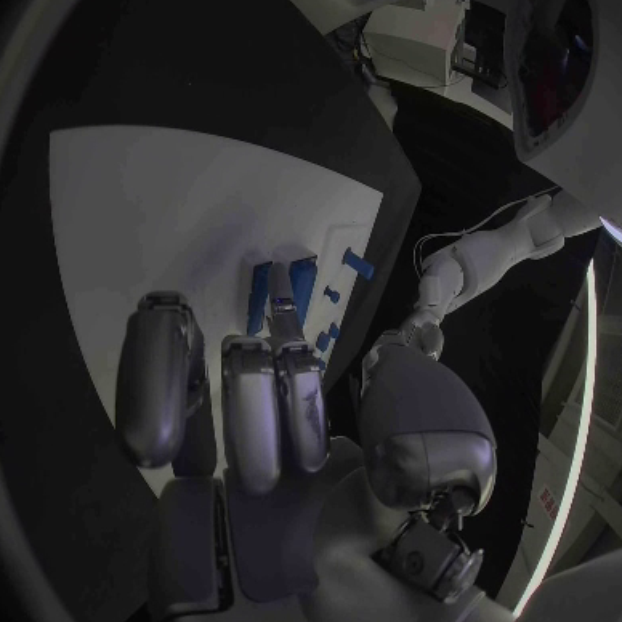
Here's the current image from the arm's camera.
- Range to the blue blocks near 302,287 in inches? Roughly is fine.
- About 7 inches.
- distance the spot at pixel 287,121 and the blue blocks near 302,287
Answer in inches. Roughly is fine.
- About 4 inches.
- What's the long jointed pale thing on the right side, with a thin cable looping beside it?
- It looks like a robot arm.
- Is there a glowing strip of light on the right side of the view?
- Yes, there is.
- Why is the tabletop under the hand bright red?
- It isn't red, the tabletop is white or light grey.
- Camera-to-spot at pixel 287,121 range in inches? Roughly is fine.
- About 5 inches.
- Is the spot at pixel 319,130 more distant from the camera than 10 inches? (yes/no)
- No.
